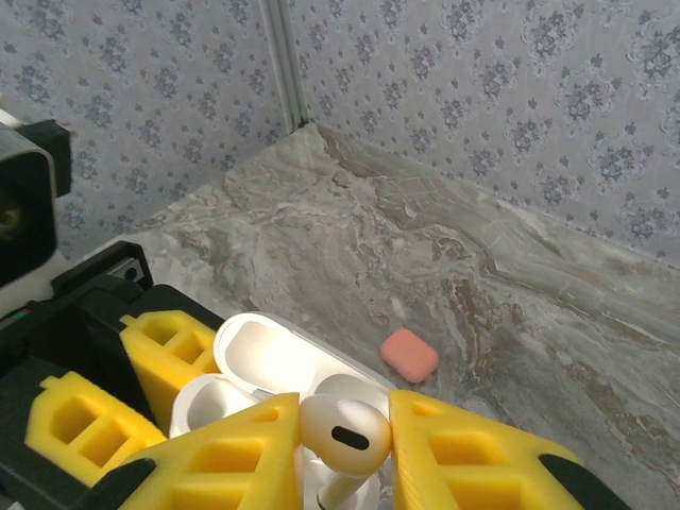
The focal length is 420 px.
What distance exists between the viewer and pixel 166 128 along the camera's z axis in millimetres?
703

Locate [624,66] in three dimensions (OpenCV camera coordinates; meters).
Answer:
(0.298, -0.199, 0.434)

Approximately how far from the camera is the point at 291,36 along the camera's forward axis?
2.519 feet

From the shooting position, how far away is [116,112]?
63.6 cm

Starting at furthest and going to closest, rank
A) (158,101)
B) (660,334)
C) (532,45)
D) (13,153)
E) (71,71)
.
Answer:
(158,101)
(71,71)
(532,45)
(660,334)
(13,153)

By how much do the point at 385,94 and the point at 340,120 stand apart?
0.14 m

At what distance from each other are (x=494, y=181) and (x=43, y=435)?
0.64 metres

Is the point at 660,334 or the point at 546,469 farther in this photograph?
the point at 660,334

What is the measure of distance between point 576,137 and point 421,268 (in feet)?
0.82

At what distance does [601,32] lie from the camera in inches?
16.96

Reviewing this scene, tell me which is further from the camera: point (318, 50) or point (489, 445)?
point (318, 50)

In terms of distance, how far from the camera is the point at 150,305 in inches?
5.52

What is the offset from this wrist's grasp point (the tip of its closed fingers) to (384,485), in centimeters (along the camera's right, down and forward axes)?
(3.7, 17.2, 27.8)

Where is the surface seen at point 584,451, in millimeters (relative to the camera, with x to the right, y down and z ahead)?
(220, 178, 371)

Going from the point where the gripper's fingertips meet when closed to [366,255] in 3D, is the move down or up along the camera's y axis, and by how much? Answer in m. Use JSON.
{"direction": "up", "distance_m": 0.034}

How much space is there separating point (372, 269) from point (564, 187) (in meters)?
0.28

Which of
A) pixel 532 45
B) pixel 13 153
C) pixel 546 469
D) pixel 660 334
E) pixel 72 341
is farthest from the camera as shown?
pixel 532 45

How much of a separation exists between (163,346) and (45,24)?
613 millimetres

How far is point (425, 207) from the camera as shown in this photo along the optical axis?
0.63m

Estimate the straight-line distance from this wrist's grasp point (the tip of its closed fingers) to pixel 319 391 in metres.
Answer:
0.02

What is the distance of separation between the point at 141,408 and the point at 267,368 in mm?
58

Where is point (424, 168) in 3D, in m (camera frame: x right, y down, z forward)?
(0.138, -0.145, 0.697)

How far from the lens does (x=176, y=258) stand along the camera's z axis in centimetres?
60.9

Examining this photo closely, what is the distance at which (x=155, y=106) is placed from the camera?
675 millimetres

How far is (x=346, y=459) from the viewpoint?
0.08 m

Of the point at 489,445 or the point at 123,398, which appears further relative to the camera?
the point at 123,398

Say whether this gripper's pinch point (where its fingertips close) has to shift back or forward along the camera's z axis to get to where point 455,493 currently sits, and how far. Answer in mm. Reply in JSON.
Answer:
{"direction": "back", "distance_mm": 36}
